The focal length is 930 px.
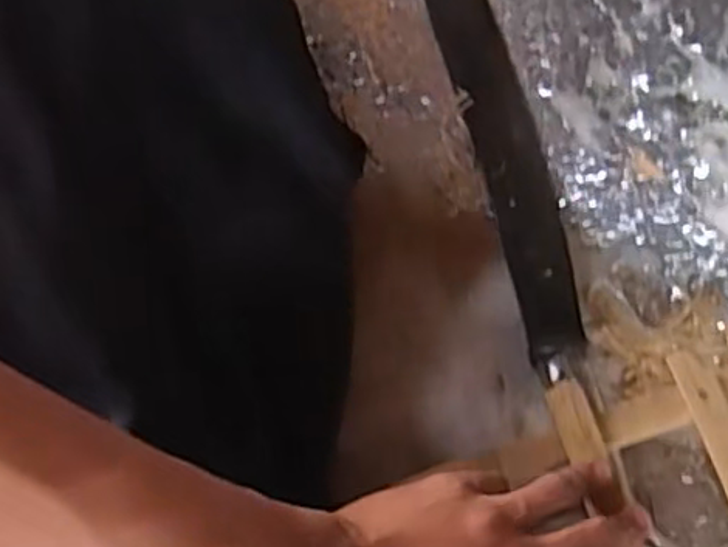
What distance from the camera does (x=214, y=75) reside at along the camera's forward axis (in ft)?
1.43

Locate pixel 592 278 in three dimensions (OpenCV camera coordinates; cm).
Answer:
(13.1, 0.3, 52.7)

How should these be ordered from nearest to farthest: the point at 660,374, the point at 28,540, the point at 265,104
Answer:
the point at 28,540, the point at 265,104, the point at 660,374

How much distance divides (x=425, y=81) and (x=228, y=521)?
30.6 centimetres

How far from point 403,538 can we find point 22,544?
0.488ft

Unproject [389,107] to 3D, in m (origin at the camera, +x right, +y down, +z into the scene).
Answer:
(0.015, -0.098, 0.555)

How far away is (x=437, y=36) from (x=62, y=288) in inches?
10.99

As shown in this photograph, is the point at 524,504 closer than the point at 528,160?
Yes

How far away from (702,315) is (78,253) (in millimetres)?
336

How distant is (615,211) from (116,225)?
11.07 inches

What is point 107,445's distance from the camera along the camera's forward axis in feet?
1.09

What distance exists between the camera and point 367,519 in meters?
0.39

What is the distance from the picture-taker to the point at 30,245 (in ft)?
1.28

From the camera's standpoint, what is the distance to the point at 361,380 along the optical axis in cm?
51.8

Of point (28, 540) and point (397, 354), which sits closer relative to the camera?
point (28, 540)

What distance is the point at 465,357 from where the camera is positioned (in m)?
0.52

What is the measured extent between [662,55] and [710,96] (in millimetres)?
37

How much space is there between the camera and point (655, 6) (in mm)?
551

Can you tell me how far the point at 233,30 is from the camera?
441 mm

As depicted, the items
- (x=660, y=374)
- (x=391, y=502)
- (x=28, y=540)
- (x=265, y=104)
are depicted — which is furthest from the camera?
(x=660, y=374)

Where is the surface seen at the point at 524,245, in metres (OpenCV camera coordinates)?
(0.090, -0.016, 0.520)

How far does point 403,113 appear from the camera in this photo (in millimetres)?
553
